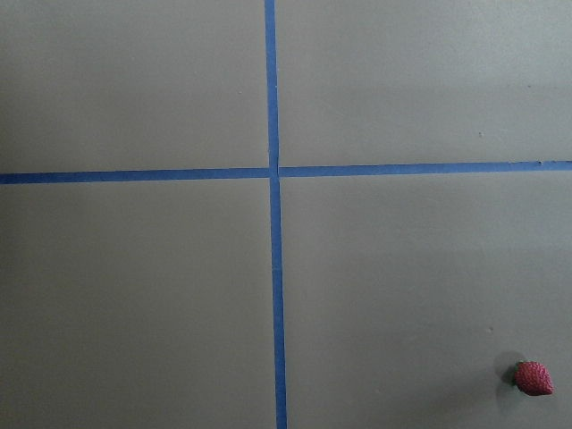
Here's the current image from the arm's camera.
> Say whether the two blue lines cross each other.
Yes, they cross
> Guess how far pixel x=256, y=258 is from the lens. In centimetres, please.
About 39.7 cm.
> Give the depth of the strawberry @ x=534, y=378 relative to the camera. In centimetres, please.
About 37.5 cm.
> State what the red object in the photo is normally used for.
Eating as food
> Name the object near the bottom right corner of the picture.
A red strawberry
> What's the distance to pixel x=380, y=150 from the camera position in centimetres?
About 40.6 cm.
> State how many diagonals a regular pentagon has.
Five
